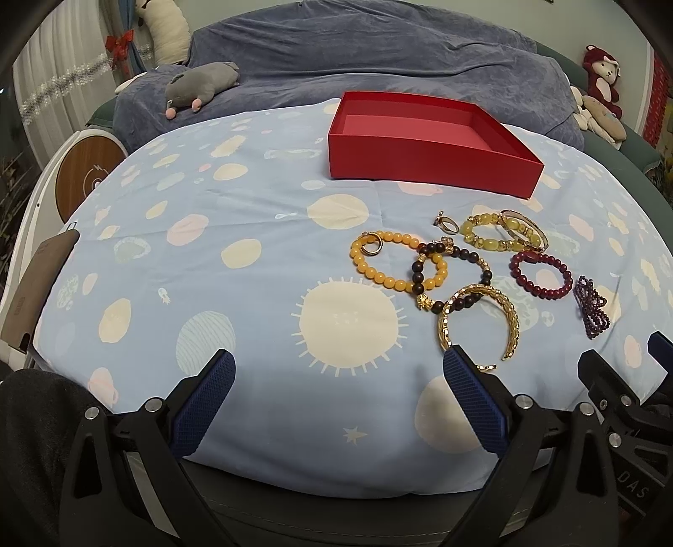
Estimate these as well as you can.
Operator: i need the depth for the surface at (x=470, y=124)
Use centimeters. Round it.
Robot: 37 cm
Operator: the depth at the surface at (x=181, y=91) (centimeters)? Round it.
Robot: 73 cm
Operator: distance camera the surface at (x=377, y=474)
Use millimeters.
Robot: 98 mm
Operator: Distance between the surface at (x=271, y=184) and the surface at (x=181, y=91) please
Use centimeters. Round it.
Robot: 100 cm
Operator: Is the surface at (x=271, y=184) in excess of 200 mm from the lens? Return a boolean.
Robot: true
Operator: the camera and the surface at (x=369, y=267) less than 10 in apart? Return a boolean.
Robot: true
